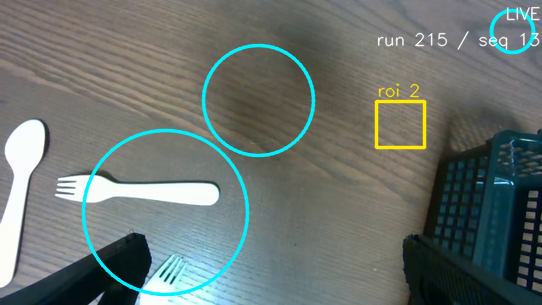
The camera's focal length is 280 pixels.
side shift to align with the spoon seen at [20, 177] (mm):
249 left
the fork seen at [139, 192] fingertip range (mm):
230
